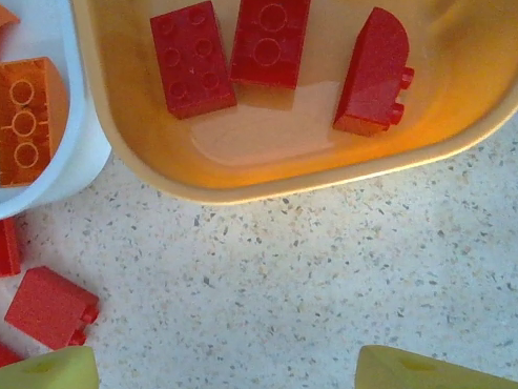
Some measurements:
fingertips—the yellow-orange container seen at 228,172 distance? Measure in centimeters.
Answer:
around 12.9cm
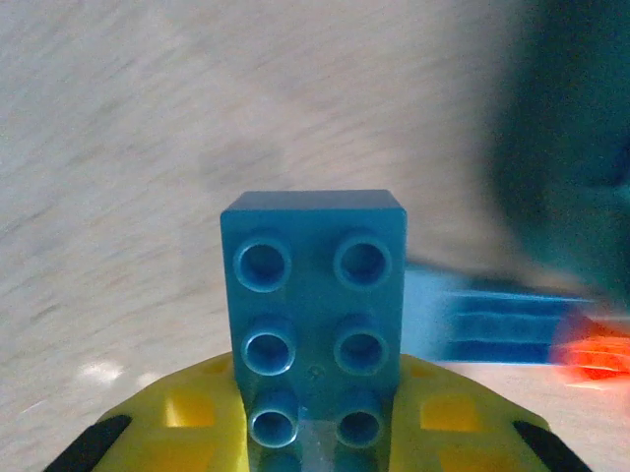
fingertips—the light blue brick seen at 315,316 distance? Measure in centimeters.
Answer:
around 3.2cm
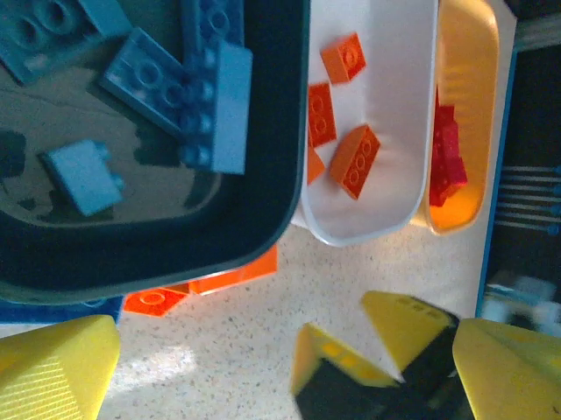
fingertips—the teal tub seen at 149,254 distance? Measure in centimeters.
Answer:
around 11.0cm
